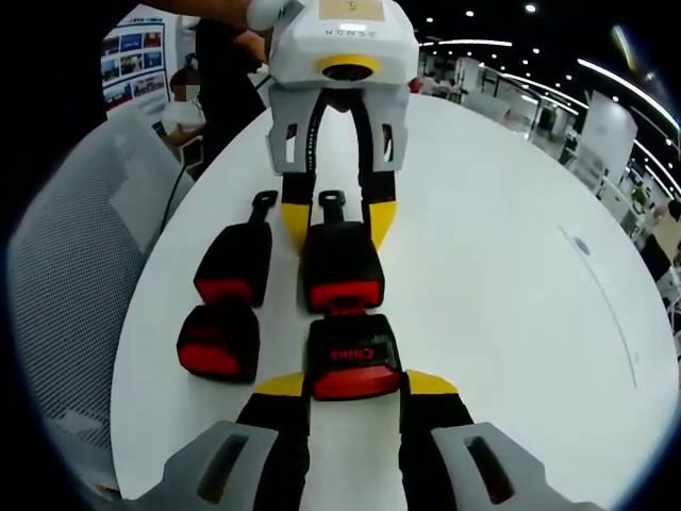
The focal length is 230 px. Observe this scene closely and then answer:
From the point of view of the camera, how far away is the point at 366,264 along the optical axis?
0.151 m

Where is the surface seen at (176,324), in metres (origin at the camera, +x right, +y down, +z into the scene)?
(-0.146, 0.052, 0.146)

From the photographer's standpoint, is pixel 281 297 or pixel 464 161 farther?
pixel 464 161

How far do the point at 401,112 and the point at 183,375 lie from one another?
250 millimetres

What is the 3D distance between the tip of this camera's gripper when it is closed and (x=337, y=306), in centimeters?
4.1

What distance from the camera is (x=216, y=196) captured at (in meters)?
0.266

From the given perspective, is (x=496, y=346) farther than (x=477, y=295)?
No

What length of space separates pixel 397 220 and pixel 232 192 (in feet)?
0.725

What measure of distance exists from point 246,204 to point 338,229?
0.143 metres

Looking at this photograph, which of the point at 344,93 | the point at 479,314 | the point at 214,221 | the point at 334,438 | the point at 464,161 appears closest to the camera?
the point at 334,438

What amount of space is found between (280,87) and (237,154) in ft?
1.062

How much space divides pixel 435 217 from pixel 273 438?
0.246 meters

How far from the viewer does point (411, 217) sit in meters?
0.236

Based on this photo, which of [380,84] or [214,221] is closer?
[380,84]

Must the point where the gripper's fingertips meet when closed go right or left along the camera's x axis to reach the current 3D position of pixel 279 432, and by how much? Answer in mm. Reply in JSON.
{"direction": "left", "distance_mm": 26}

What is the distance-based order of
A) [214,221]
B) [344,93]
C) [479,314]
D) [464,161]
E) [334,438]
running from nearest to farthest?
1. [334,438]
2. [344,93]
3. [479,314]
4. [214,221]
5. [464,161]

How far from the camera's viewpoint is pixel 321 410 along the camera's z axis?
4.59 inches

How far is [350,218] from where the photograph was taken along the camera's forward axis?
0.757ft

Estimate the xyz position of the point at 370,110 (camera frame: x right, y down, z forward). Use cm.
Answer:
(1.6, -10.5, 12.9)

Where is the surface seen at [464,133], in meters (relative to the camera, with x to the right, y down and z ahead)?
(0.340, -0.379, 0.517)

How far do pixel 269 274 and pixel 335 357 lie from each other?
103 mm

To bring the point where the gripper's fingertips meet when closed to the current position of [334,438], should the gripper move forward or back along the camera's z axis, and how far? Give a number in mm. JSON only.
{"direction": "back", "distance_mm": 20}

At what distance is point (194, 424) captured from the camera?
0.097 metres

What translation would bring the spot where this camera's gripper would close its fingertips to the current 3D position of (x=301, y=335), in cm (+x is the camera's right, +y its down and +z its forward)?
(-3.6, -1.1, 2.4)

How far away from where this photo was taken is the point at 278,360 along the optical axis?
13.7cm

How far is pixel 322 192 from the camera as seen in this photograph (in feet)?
0.826

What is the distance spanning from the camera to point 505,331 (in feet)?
0.485
